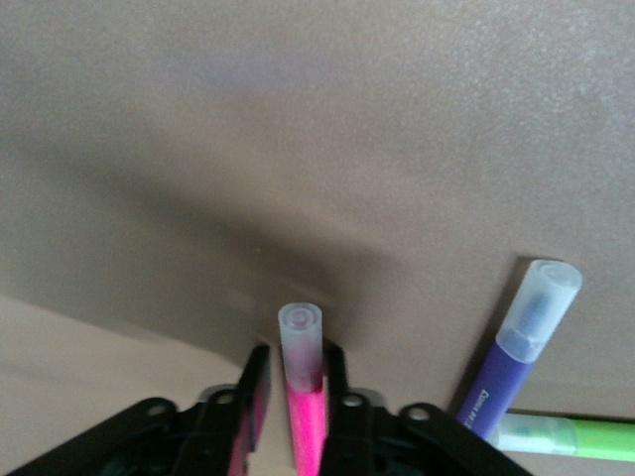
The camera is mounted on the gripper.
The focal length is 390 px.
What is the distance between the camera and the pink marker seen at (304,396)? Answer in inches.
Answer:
Maybe 6.1in.
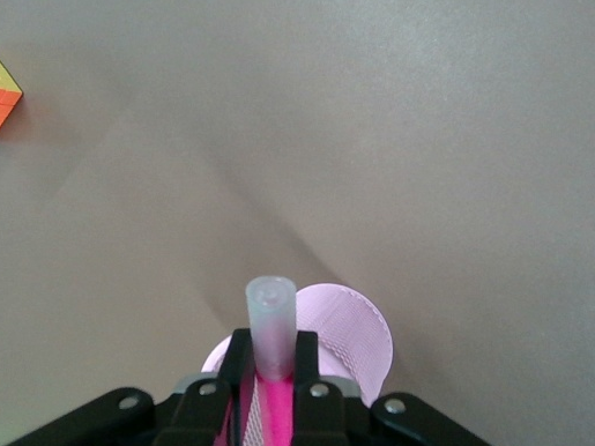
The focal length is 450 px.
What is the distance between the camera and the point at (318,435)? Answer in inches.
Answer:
Maybe 3.8in.
